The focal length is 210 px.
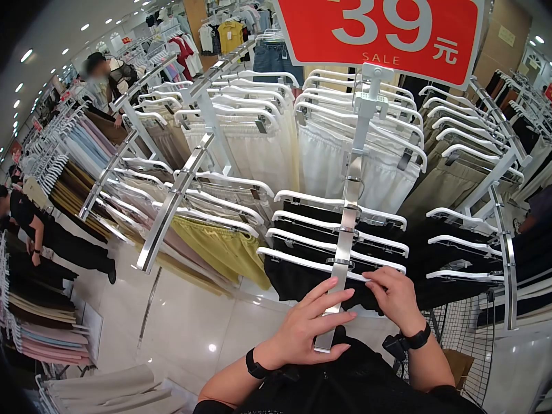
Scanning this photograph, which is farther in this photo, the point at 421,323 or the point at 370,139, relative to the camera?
the point at 370,139

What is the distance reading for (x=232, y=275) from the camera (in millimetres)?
1347

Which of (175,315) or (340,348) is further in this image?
(175,315)

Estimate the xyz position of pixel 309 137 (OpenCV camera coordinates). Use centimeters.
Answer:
(9.2, -19.4, 56.2)

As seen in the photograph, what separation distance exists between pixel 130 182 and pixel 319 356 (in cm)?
93.9

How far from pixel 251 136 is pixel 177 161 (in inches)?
15.25

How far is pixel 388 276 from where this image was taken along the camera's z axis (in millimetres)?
356

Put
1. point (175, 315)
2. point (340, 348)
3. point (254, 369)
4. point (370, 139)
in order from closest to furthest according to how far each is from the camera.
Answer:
point (340, 348), point (254, 369), point (370, 139), point (175, 315)

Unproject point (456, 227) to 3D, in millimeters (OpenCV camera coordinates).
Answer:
(590, 64, 505)

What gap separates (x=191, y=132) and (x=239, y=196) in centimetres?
27.2

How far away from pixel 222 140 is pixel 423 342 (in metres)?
0.717

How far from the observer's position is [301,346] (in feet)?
0.884

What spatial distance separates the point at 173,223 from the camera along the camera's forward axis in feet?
2.143

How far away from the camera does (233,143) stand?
627 mm

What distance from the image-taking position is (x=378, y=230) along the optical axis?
0.537 m

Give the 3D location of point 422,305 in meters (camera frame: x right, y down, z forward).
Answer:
(0.631, 0.433, 0.690)

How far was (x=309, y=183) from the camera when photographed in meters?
0.715

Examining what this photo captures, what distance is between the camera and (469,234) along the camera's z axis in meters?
0.473

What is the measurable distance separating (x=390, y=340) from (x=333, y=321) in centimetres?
18.0

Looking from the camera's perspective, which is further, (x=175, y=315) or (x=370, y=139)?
(x=175, y=315)

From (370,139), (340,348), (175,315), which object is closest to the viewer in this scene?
(340,348)

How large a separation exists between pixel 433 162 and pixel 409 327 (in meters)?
0.480

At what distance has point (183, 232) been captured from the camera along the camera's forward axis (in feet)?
2.466
